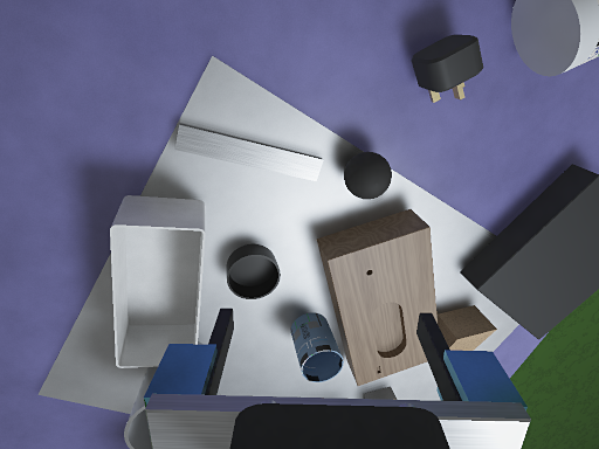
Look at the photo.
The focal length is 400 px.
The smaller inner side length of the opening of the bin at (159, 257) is 2.4 in.
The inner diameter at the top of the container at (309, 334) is 1.5 in.
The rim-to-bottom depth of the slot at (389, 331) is 0.3 in.
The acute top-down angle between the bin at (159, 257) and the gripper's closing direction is 81 deg.
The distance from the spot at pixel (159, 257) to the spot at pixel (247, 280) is 3.2 in.
